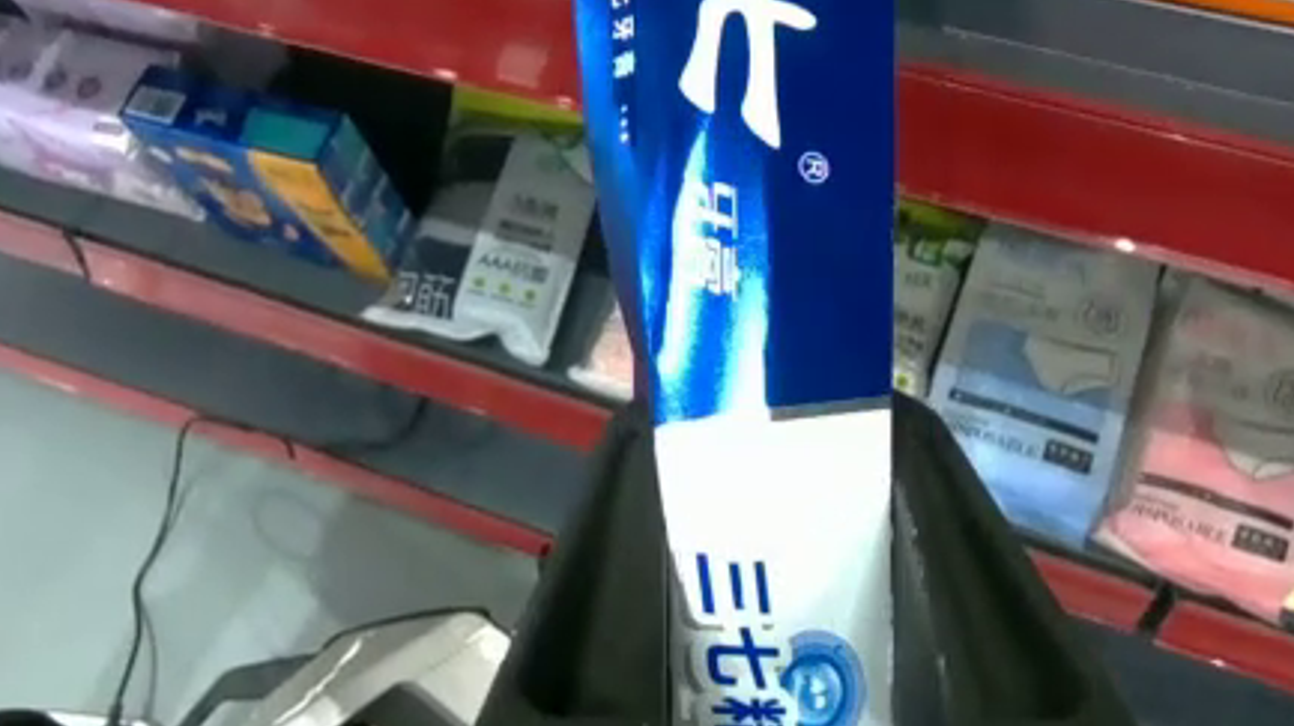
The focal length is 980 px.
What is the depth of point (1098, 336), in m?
0.63
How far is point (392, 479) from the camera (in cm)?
116.3
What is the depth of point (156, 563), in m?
1.28
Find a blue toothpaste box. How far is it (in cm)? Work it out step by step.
Location: (1044, 342)
Edge pixels: (941, 362), (1124, 406)
Apparent span = √((1124 − 941)² + (406 − 362)²) = 188 px
Actual span ≈ 11.9 cm
Distance from the camera = focal length × actual span ÷ apparent span = 980 × 11.9 ÷ 188 = 62.0 cm
